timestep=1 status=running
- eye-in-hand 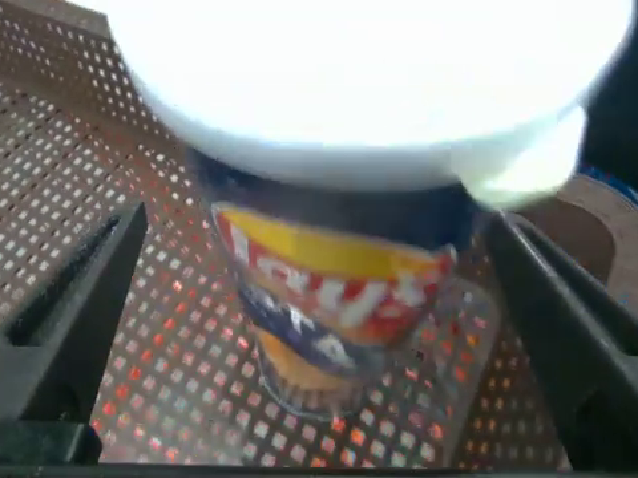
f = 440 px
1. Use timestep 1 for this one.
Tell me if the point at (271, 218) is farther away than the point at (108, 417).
no
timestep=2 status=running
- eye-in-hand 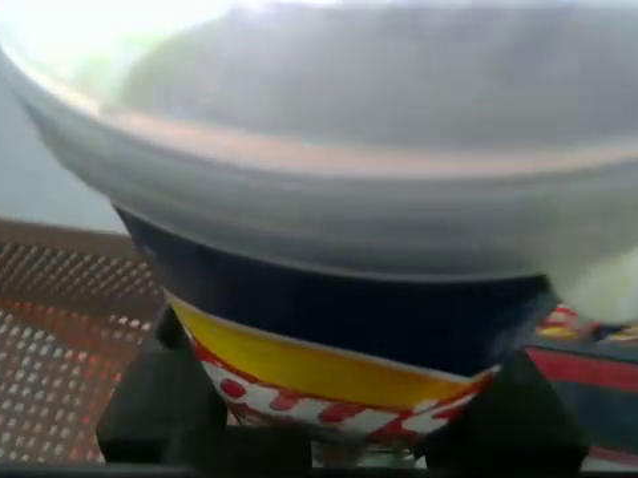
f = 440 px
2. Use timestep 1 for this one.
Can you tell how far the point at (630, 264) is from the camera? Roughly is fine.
The distance from the camera to the point at (630, 264) is 183 millimeters.
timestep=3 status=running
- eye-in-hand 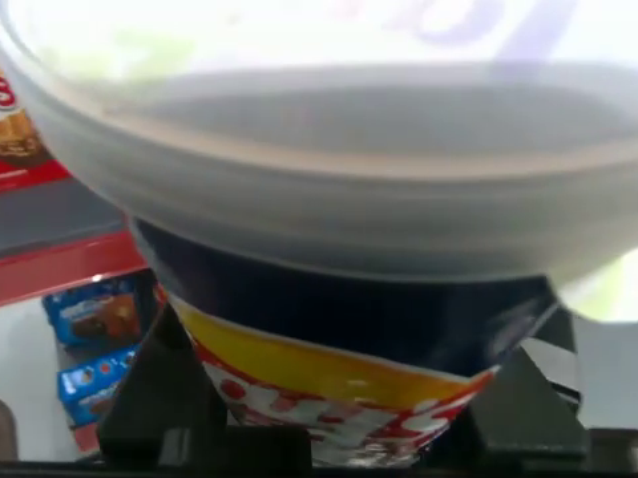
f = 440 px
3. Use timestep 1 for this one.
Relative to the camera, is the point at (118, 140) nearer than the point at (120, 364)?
no
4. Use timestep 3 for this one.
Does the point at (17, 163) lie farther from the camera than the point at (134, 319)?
no
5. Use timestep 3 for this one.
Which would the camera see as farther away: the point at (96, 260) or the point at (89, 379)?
Of the point at (96, 260) and the point at (89, 379), the one sitting further away is the point at (89, 379).
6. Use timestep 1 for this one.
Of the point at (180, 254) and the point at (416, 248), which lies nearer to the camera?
Between the point at (180, 254) and the point at (416, 248), the one more in the foreground is the point at (416, 248).
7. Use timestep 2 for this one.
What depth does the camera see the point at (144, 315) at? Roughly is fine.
In camera coordinates, the point at (144, 315) has a depth of 311 millimeters.
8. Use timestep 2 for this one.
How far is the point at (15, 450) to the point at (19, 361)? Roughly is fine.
The straight-line distance between the point at (15, 450) and the point at (19, 361) is 62 millimeters.
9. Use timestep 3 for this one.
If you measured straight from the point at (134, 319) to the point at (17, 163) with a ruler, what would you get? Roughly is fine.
The distance separating the point at (134, 319) and the point at (17, 163) is roughly 398 millimeters.
